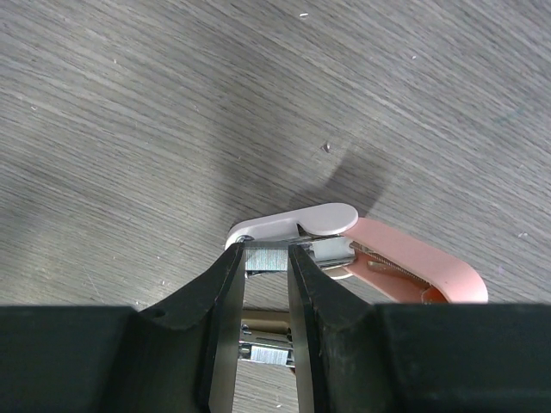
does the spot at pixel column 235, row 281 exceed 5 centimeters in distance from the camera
Yes
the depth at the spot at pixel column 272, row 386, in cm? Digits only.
23.0
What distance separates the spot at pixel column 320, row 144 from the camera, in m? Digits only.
0.154
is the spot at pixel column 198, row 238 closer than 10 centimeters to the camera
No
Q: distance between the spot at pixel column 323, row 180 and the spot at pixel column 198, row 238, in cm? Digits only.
7.0
